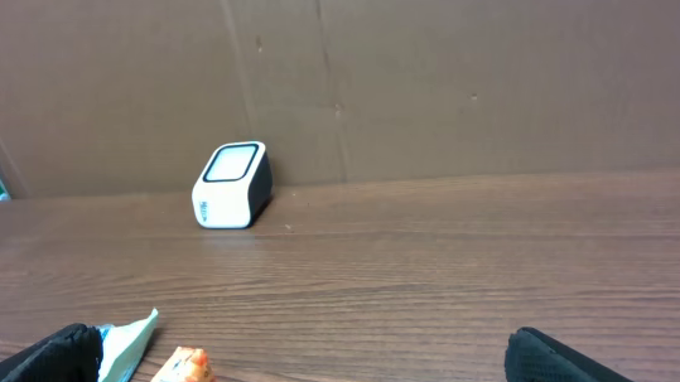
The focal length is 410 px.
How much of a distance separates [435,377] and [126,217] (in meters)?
0.572

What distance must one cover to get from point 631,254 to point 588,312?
9.9 centimetres

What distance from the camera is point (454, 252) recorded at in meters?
0.441

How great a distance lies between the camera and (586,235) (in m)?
0.435

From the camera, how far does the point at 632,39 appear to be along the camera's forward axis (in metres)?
0.493

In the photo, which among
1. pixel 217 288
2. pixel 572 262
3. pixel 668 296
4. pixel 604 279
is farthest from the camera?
pixel 217 288

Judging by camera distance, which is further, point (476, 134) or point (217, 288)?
point (476, 134)

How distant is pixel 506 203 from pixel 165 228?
0.477 m

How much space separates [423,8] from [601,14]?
0.655ft

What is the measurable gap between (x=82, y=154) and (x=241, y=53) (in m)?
0.426

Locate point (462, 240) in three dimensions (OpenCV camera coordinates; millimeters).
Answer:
(133, 54, 458)

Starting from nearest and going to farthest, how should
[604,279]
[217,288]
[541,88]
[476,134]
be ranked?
[604,279] → [217,288] → [541,88] → [476,134]

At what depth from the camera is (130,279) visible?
1.589ft

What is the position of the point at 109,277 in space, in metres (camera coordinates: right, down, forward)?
(-0.292, 0.110, 0.495)

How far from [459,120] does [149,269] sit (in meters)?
0.458

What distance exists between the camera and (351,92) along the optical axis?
59.8cm

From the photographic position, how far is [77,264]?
54.3cm

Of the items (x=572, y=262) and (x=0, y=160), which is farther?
(x=0, y=160)

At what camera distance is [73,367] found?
80 millimetres

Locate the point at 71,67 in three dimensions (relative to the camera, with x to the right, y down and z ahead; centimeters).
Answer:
(-48.2, -22.2, 70.0)

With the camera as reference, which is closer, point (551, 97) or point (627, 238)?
point (627, 238)

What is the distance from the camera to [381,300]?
0.387 meters

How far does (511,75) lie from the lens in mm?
539
